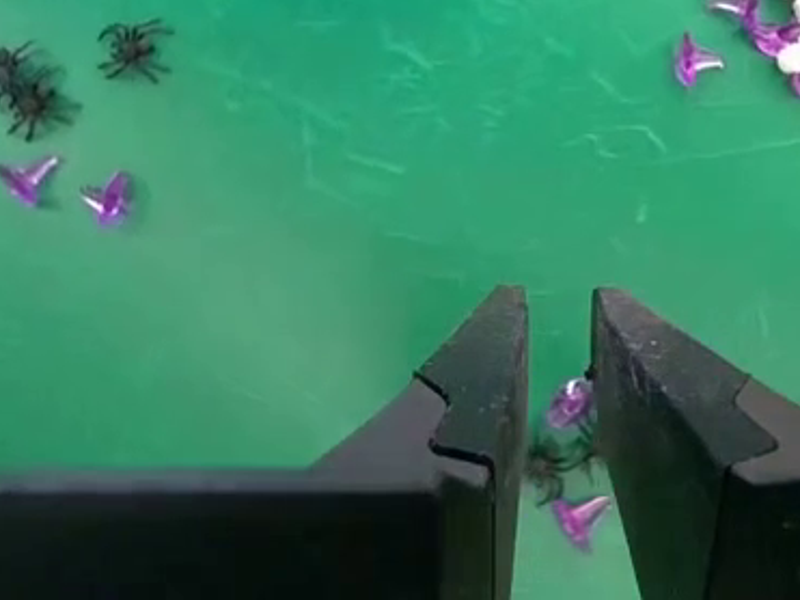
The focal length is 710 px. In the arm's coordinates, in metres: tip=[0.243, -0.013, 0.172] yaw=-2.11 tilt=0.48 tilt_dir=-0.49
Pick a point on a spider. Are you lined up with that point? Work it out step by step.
Spider: pixel (563, 458)
Spot straight below the gripper: (542, 305)
Offset right in the image ≈ 0.009 m
Offset up in the image ≈ -0.061 m
Image right, in the arm's axes = (cos(yaw), sin(yaw)) = (cos(-2.11), sin(-2.11)) = (-0.513, -0.858)
Image up, in the arm's axes = (-sin(yaw), cos(yaw)) = (0.858, -0.513)
Move = offset right · image right + offset up · image up = 0.009 · (-0.513, -0.858) + (-0.061) · (0.858, -0.513) = (-0.057, 0.024) m
New position = tip + move = (0.243, -0.013) + (-0.057, 0.024) = (0.186, 0.011) m
Distance to move = √((-0.057)² + 0.024²) = 0.062 m
Lined up (within 0.02 m)? 0.062 ≥ 0.02, so no
